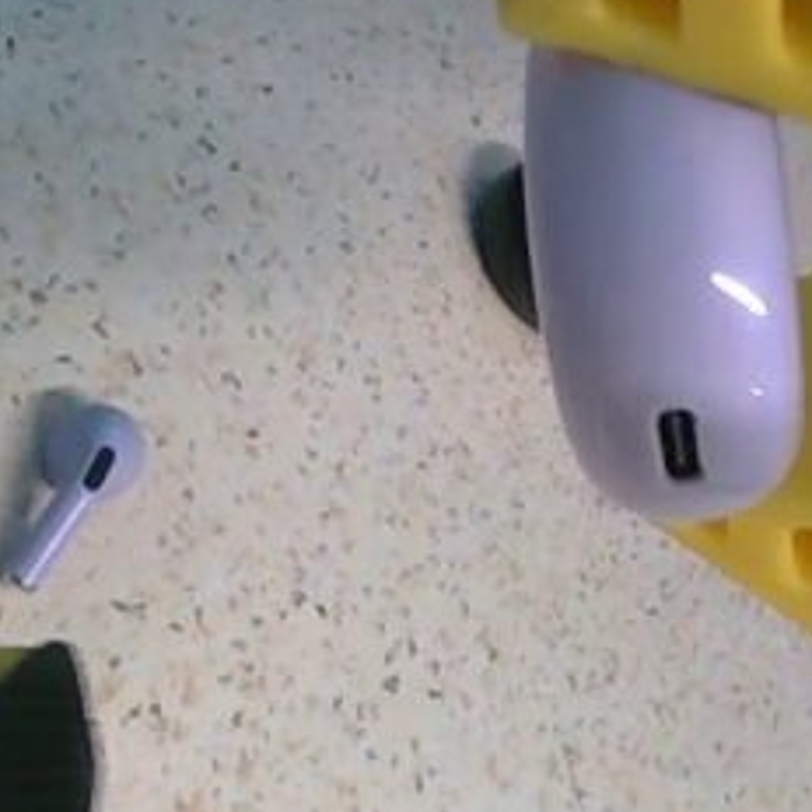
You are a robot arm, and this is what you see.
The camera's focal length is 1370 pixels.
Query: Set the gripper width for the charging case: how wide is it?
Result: 0.8in
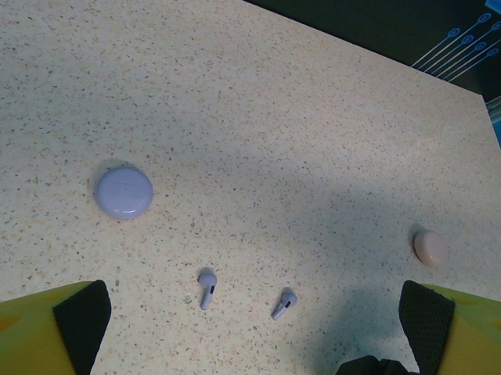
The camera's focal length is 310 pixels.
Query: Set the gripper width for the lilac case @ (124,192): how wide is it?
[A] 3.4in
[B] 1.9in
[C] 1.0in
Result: [B]
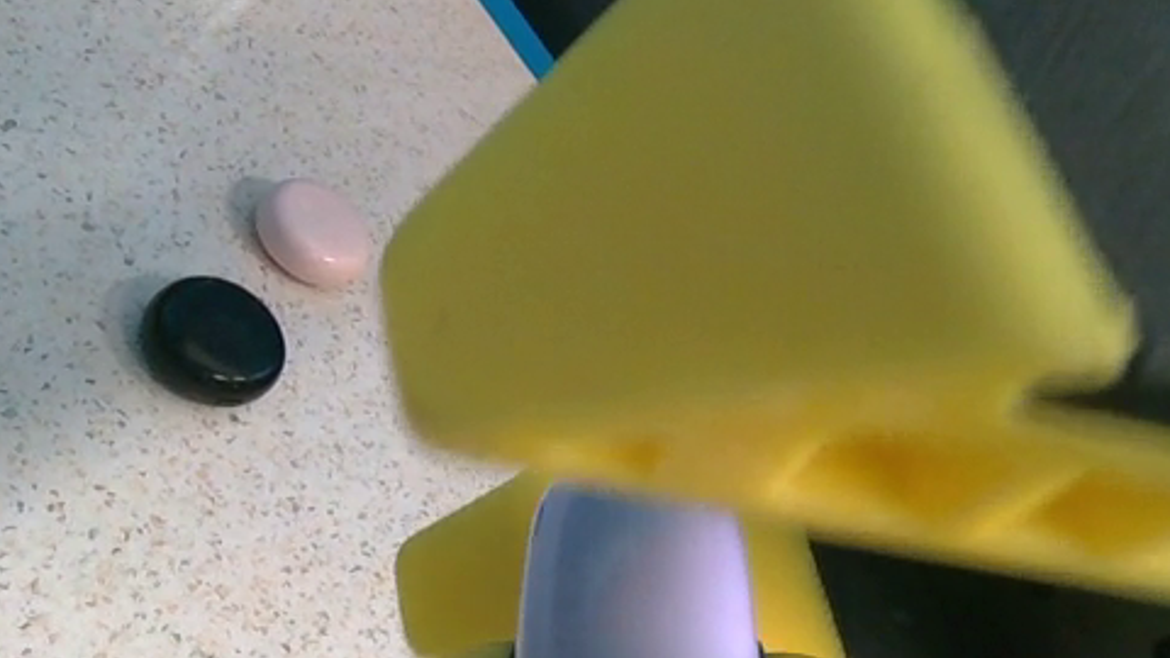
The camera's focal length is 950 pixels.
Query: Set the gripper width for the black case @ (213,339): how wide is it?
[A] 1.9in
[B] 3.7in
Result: [A]
